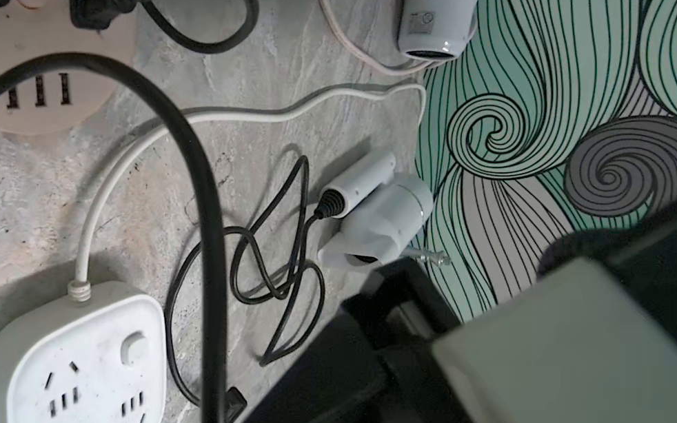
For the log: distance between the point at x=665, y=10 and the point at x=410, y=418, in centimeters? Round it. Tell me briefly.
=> The estimated distance from the point at x=410, y=418 to the point at x=665, y=10 is 67 cm.
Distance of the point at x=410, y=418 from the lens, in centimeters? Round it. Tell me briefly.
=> The point at x=410, y=418 is at a depth of 13 cm.
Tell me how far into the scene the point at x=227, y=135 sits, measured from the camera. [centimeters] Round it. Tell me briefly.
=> The distance between the lens and the point at x=227, y=135 is 33 cm.
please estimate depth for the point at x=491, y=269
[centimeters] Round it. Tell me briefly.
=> The depth of the point at x=491, y=269 is 80 cm.
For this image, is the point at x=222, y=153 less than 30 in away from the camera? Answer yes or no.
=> Yes.
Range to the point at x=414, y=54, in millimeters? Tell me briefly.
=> The distance between the lens and the point at x=414, y=54 is 587 mm.
